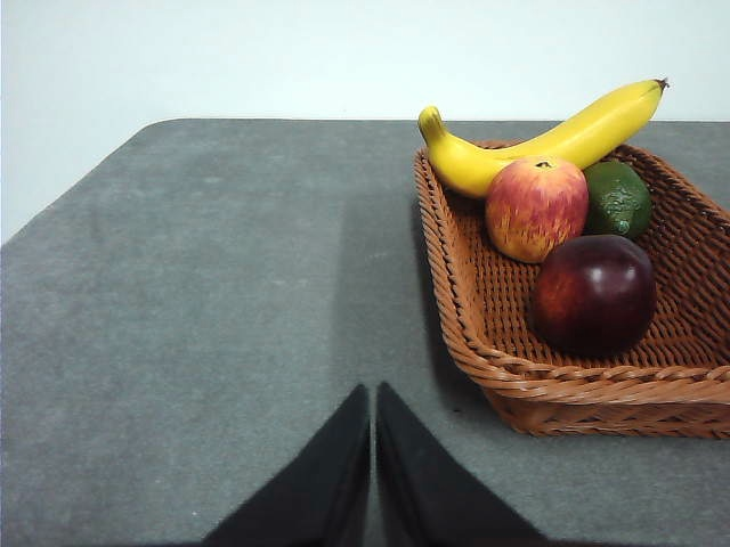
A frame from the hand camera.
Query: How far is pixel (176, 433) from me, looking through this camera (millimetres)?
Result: Approx. 258 millimetres
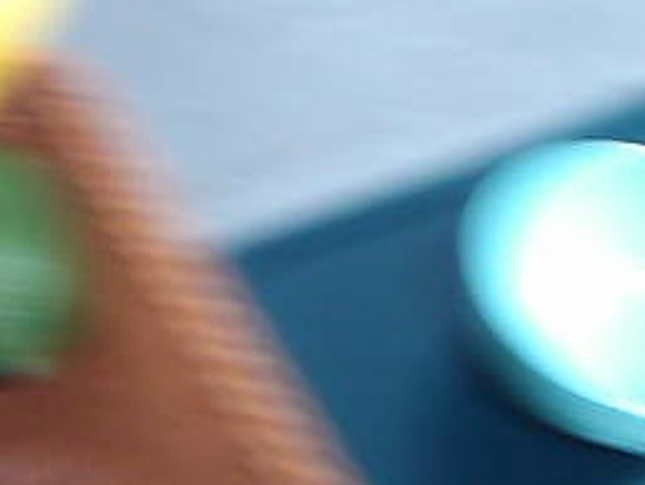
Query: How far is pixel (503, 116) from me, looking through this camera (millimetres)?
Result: Approx. 497 millimetres
